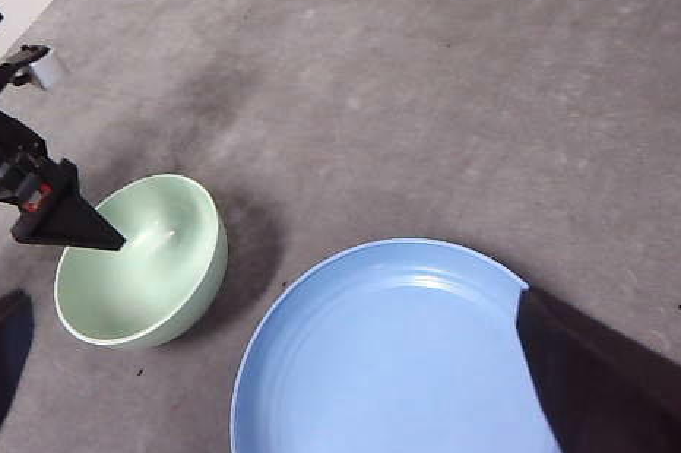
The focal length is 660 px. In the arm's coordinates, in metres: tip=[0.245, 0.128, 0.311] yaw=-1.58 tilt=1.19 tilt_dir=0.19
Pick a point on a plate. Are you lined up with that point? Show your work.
Plate: pixel (385, 390)
Spot straight below the gripper: below the image
Gap right in the image ≈ -0.057 m
Gap up in the image ≈ 0.106 m
Image right, in the arm's axes = (cos(yaw), sin(yaw)) = (cos(-1.58), sin(-1.58)) = (-0.009, -1.000)
Image up, in the arm's axes = (-sin(yaw), cos(yaw)) = (1.000, -0.009)
Move = gap right × image right + gap up × image up = -0.057 × (-0.009, -1.000) + 0.106 × (1.000, -0.009) = (0.107, 0.056) m
Goal = tip + move = (0.245, 0.128) + (0.107, 0.056) = (0.352, 0.184) m
Length of the move = √(0.107² + 0.056²) = 0.121 m
Lined up (within 0.02 m)? 0.121 ≥ 0.02, so no
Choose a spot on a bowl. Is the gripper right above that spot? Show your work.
Bowl: pixel (135, 295)
Spot straight below the gripper: below the image
Gap right in the image ≈ -0.238 m
Gap up in the image ≈ 0.206 m
Image right, in the arm's axes = (cos(yaw), sin(yaw)) = (cos(-1.58), sin(-1.58)) = (-0.009, -1.000)
Image up, in the arm's axes = (-sin(yaw), cos(yaw)) = (1.000, -0.009)
Move = gap right × image right + gap up × image up = -0.238 × (-0.009, -1.000) + 0.206 × (1.000, -0.009) = (0.208, 0.236) m
Goal = tip + move = (0.245, 0.128) + (0.208, 0.236) = (0.453, 0.364) m
Length of the move = √(0.208² + 0.236²) = 0.315 m
Lined up (within 0.02 m)? 0.315 ≥ 0.02, so no
